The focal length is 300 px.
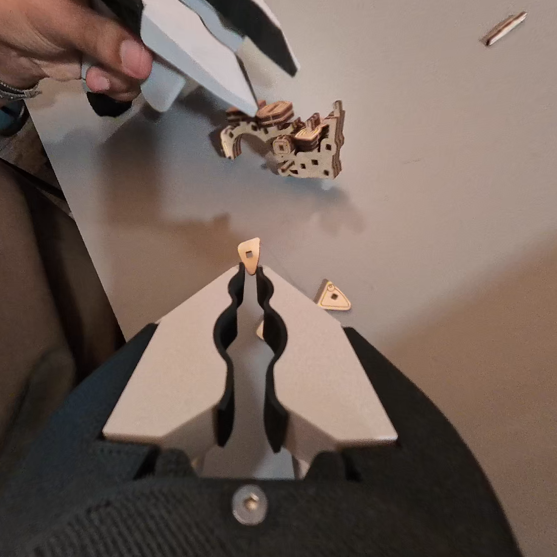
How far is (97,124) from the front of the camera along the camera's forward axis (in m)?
0.27

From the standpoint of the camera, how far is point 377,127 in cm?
20.1

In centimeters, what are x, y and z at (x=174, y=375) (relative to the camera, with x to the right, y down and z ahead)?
(-2.7, 2.5, 7.4)

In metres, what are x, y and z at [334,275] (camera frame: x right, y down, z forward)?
(0.031, -0.001, 0.184)

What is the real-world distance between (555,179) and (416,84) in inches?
3.67

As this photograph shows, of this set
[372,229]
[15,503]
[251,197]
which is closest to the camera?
[15,503]

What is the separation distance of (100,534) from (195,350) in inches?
1.76

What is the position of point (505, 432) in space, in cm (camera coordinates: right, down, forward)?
(10.3, 7.1, 14.6)

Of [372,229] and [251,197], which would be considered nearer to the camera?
[372,229]

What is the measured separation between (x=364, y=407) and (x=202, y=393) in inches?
1.50

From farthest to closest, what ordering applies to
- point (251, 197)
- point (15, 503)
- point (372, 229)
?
point (251, 197) → point (372, 229) → point (15, 503)

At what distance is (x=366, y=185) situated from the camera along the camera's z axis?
19.3 centimetres

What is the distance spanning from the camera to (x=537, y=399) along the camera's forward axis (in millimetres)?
147

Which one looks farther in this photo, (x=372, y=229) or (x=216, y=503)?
(x=372, y=229)

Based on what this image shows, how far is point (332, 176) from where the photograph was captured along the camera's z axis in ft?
0.57

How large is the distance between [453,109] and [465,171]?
1.59 inches

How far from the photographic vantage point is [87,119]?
0.28 m

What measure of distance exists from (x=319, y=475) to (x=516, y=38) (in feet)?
0.82

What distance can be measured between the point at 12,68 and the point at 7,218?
0.340ft

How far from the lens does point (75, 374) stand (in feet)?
0.66

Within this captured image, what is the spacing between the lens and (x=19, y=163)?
1.36m

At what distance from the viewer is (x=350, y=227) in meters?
0.19

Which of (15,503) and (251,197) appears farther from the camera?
(251,197)
